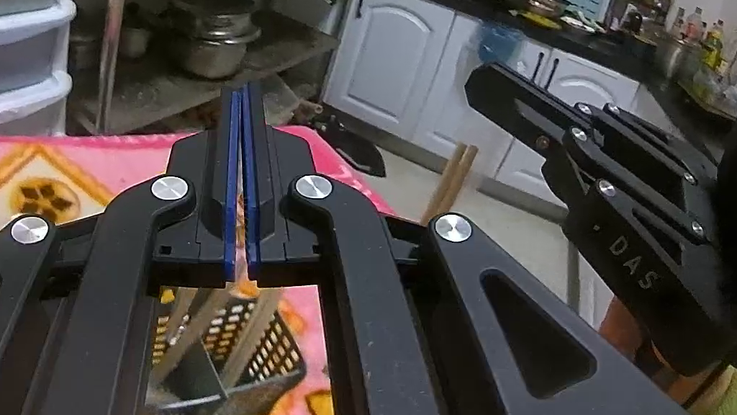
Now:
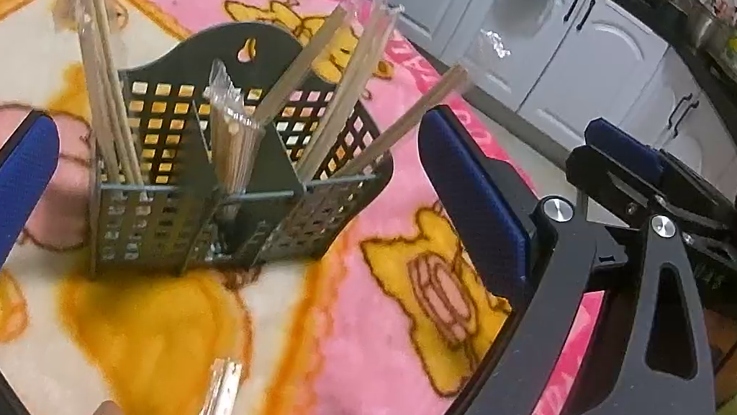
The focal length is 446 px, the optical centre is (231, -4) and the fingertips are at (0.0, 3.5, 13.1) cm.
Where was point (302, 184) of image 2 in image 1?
[225, 391]
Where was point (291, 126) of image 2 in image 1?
[217, 343]
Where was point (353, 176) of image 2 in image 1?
[272, 377]
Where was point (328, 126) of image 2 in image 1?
[249, 336]
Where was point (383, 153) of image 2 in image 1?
[298, 355]
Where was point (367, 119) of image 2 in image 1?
[285, 327]
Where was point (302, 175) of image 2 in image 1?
[226, 382]
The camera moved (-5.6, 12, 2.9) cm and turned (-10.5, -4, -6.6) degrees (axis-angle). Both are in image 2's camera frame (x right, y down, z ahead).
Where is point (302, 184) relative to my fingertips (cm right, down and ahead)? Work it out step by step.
Match in image 1: (225, 391)
Lens distortion: too large to triangulate
Estimated depth ≈ 23.0 cm
Right of the camera ≈ 4.0 cm
Down from the camera ≈ 10.4 cm
From the fingertips = (right, down, depth) - fingertips = (4.0, 10.4, 23.0) - (0.0, 3.5, 13.1) = (4.0, 6.9, 9.9) cm
Between the fingers? no
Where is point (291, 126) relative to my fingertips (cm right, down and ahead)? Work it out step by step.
Match in image 1: (217, 343)
Lens distortion: too large to triangulate
Estimated depth ≈ 30.5 cm
Right of the camera ≈ 4.3 cm
Down from the camera ≈ 9.2 cm
From the fingertips = (right, down, depth) - fingertips = (4.3, 9.2, 30.5) - (0.0, 3.5, 13.1) = (4.3, 5.7, 17.4) cm
Between the fingers? no
